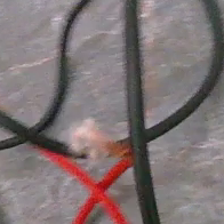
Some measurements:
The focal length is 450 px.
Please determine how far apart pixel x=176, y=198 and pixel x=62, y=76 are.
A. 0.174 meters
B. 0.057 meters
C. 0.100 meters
B
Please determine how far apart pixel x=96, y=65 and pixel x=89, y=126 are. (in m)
0.020 meters
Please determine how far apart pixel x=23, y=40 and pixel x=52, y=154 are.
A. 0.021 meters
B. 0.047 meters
B
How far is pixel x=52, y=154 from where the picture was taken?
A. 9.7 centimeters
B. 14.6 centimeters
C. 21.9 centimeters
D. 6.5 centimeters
B
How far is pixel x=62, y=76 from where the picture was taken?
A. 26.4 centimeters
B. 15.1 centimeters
B
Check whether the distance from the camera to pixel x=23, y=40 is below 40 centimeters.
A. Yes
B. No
A
